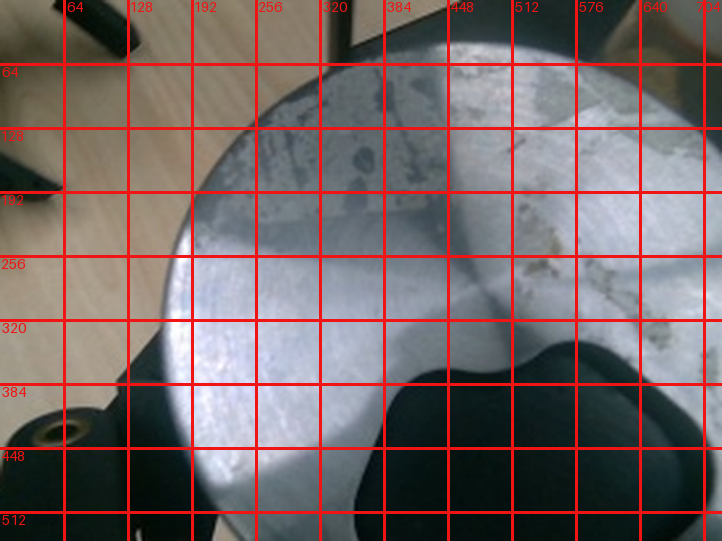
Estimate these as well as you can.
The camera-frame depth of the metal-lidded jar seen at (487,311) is 0.070 metres.
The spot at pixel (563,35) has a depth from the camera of 0.319 metres.
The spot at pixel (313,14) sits 0.316 metres from the camera.
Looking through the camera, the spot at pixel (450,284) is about 0.070 metres away.
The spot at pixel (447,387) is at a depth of 0.068 metres.
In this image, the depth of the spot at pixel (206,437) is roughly 0.066 metres.
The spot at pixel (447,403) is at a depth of 0.067 metres.
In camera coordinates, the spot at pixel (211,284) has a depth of 0.071 metres.
